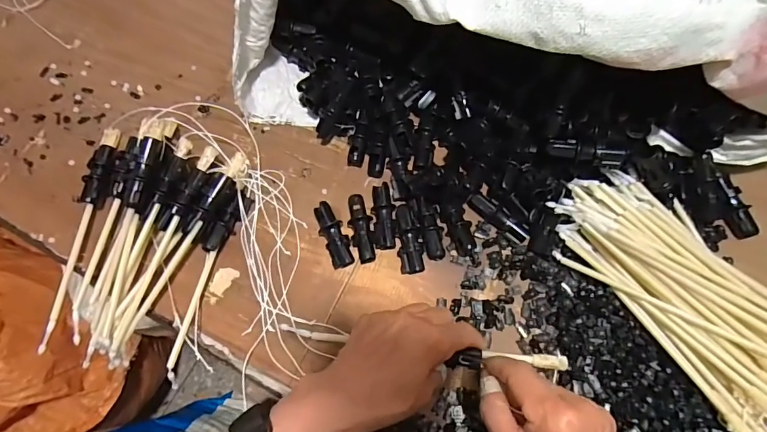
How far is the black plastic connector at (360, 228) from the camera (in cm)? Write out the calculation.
Opposite edges: (358, 193), (363, 264)
Physical size ≈ 7.0 cm
Size in pixels = √((363 - 358)² + (264 - 193)²) = 71 px
Focal length ≈ 430 px
Depth = focal length × physical size / size in pixels = 430 × 7.0 / 71 = 42.4 cm
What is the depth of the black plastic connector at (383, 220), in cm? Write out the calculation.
Opposite edges: (383, 182), (385, 250)
Physical size ≈ 6.8 cm
Size in pixels = √((385 - 383)² + (250 - 182)²) = 68 px
Depth = focal length × physical size / size in pixels = 430 × 6.8 / 68 = 43.0 cm
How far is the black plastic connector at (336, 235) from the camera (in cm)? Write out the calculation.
Opposite edges: (319, 202), (347, 266)
Physical size ≈ 6.9 cm
Size in pixels = √((347 - 319)² + (266 - 202)²) = 70 px
Depth = focal length × physical size / size in pixels = 430 × 6.9 / 70 = 42.4 cm
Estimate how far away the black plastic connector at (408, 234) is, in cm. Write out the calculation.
Opposite edges: (407, 203), (411, 274)
Physical size ≈ 7.0 cm
Size in pixels = √((411 - 407)² + (274 - 203)²) = 71 px
Depth = focal length × physical size / size in pixels = 430 × 7.0 / 71 = 42.4 cm
